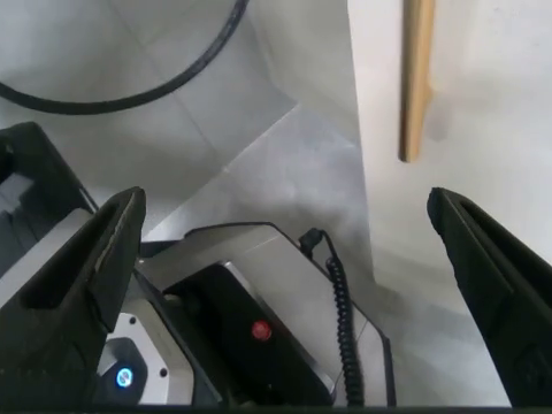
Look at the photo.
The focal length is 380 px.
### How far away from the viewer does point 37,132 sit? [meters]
about 0.484 m

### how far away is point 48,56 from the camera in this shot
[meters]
about 0.535 m

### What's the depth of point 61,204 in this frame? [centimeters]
about 42.9 cm

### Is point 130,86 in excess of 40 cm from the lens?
yes

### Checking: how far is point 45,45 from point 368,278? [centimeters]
about 67.4 cm

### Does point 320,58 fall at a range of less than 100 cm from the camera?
yes

